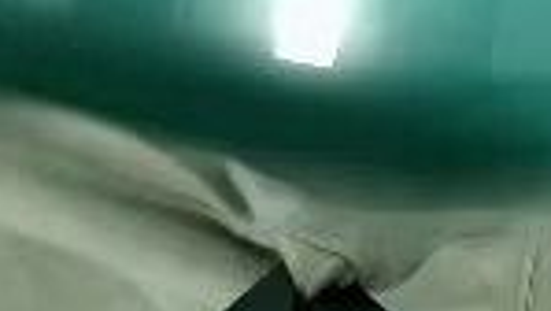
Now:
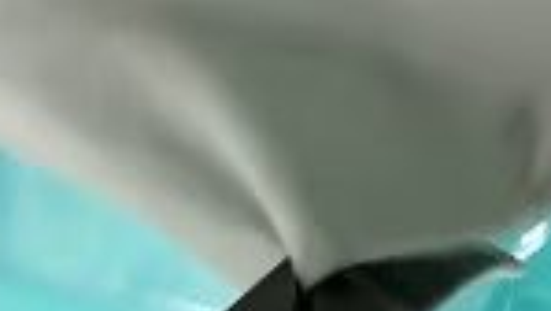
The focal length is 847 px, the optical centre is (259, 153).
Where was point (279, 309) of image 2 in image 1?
on the gripper
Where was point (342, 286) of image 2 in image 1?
on the gripper
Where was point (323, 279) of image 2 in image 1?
on the gripper
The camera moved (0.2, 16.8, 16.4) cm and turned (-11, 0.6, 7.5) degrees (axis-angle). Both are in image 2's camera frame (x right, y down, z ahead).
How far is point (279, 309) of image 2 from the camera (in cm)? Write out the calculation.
In image 1: it moves with the camera, so can't triangulate
Estimated depth ≈ 14.0 cm
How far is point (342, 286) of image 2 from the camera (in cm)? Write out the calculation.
In image 1: it moves with the camera, so can't triangulate
Estimated depth ≈ 15.0 cm
